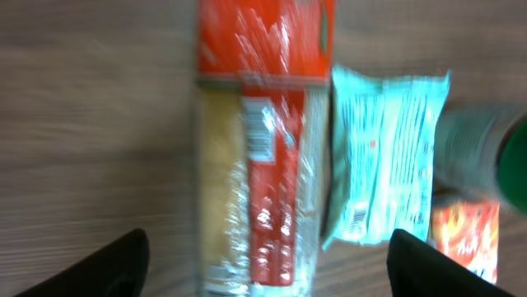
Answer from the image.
The arm's lateral step to align the jaws with the crinkled orange plastic packet seen at <465, 222> is 155 millimetres to the right.
The arm's lateral step to align the jaws with the ribbed green cap is 136 millimetres to the right.
The arm's lateral step to align the jaws with the pasta package seen at <266, 38> is 2 millimetres to the right.
Counting only the direction the gripper points, the crinkled orange plastic packet seen at <465, 222> is ahead of the jaw tips by 88 millimetres.
